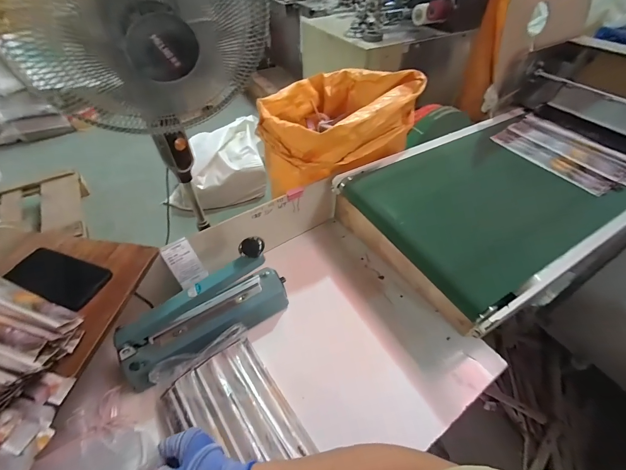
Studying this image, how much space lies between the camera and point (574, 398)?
0.927 m

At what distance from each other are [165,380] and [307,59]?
68.69 inches

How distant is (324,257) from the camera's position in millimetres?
724

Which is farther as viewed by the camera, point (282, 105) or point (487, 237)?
point (282, 105)

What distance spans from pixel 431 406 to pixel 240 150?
1.421 meters

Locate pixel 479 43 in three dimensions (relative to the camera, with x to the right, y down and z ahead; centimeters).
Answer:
(92.1, -105.8, 163.0)

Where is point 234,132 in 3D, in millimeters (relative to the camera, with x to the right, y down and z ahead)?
(-431, -567, 1627)

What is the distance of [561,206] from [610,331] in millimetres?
444

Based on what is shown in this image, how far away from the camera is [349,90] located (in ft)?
3.057

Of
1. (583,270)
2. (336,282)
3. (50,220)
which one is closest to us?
(336,282)

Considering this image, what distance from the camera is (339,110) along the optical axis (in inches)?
37.95

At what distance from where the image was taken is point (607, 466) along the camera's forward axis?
86.2 centimetres

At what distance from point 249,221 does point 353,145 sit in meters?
0.292

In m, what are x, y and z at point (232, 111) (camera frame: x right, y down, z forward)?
(-0.608, -0.934, 2.228)

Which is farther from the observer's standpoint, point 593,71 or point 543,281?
point 593,71

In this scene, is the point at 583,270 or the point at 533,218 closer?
the point at 533,218

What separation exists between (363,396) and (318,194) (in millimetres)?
440

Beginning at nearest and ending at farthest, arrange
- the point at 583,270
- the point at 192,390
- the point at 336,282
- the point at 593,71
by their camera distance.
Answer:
the point at 192,390, the point at 336,282, the point at 583,270, the point at 593,71

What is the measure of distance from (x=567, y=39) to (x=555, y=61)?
0.068 metres

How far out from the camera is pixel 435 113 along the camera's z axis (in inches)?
56.05

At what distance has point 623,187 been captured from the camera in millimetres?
649

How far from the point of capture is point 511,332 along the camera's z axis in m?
1.040

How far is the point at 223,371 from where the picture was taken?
49.3 cm
